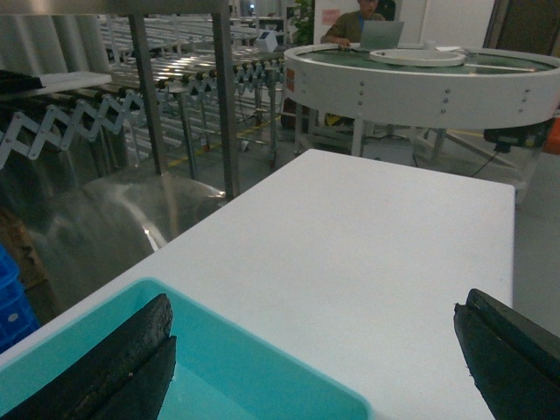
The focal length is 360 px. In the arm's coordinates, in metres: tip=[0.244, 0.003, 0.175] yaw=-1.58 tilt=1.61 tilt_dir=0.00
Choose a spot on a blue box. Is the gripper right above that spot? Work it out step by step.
Blue box: at (203, 388)
Going straight down, the gripper lands: below the image
Gap right in the image ≈ -0.091 m
Gap up in the image ≈ 0.144 m
Image right, in the arm's axes = (cos(yaw), sin(yaw)) = (cos(-1.58), sin(-1.58)) = (-0.009, -1.000)
Image up, in the arm's axes = (-sin(yaw), cos(yaw)) = (1.000, -0.009)
Move = gap right × image right + gap up × image up = -0.091 × (-0.009, -1.000) + 0.144 × (1.000, -0.009) = (0.145, 0.090) m
Target = tip + move = (0.244, 0.003) + (0.145, 0.090) = (0.389, 0.093) m
Distance to move = √(0.145² + 0.090²) = 0.171 m
Lined up (within 0.02 m)? 0.171 ≥ 0.02, so no
